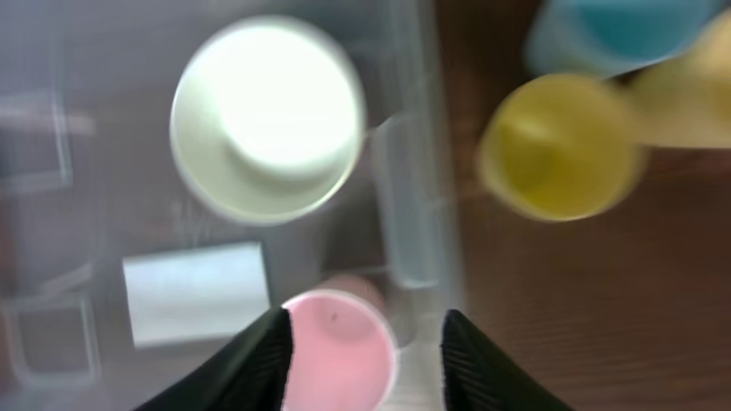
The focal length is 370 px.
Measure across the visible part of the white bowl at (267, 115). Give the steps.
Physical size: about 12.2 cm
Edge pixels: (170, 119), (364, 119)
Size in pixels = 364 - 170 = 194 px
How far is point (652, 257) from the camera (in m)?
0.271
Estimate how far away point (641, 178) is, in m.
0.270
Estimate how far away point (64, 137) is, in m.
0.312
